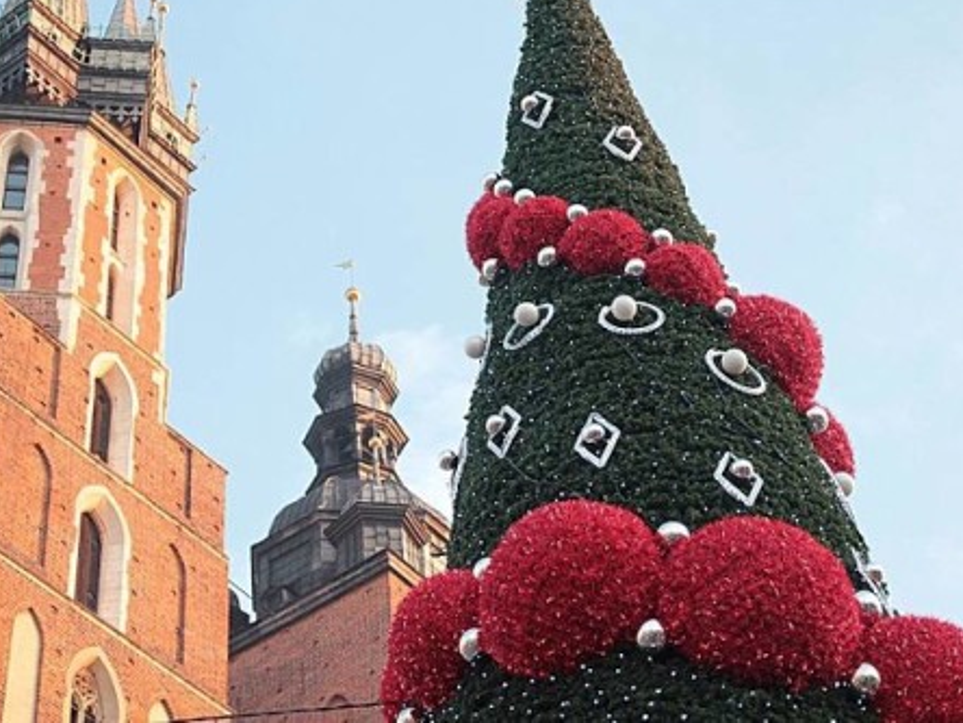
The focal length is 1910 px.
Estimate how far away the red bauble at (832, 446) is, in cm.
850.0
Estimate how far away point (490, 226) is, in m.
9.094
